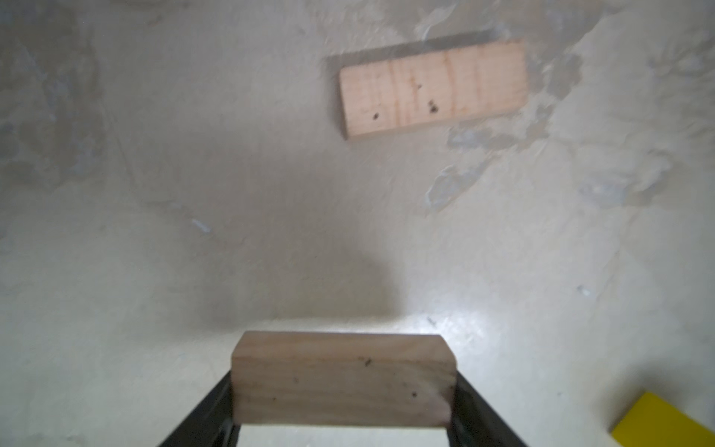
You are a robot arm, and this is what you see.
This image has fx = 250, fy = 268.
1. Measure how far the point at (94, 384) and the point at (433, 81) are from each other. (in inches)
Around 7.9 inches.
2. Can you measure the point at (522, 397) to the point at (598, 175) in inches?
Around 4.4 inches.
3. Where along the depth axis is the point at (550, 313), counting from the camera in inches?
It's about 5.0 inches away.
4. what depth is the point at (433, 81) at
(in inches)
That's 3.9 inches.
